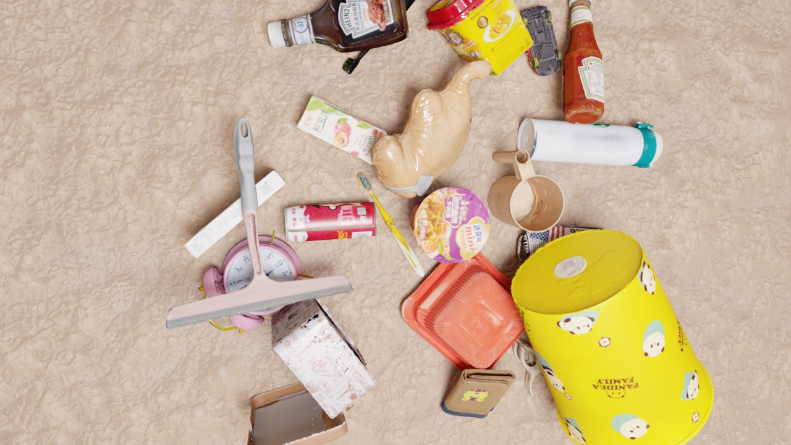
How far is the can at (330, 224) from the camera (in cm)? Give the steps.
Opposite edges: (284, 224), (375, 218)
Actual size ≈ 13.5 cm
Size in pixels = √((375 - 284)² + (224 - 218)²) = 91 px
Focal length ≈ 570 px
Depth = focal length · actual size / size in pixels = 570 · 13.5 / 91 = 84.6 cm
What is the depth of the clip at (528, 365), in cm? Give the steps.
Opposite edges: (514, 343), (533, 395)
Actual size ≈ 9.2 cm
Size in pixels = √((533 - 514)² + (395 - 343)²) = 55 px
Depth = focal length · actual size / size in pixels = 570 · 9.2 / 55 = 95.3 cm
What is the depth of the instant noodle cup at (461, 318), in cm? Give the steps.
Opposite edges: (428, 274), (509, 349)
Actual size ≈ 17.1 cm
Size in pixels = √((509 - 428)² + (349 - 274)²) = 110 px
Depth = focal length · actual size / size in pixels = 570 · 17.1 / 110 = 88.6 cm
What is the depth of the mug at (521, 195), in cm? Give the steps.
Opposite edges: (524, 150), (524, 230)
Actual size ≈ 12.2 cm
Size in pixels = 230 - 150 = 80 px
Depth = focal length · actual size / size in pixels = 570 · 12.2 / 80 = 86.9 cm
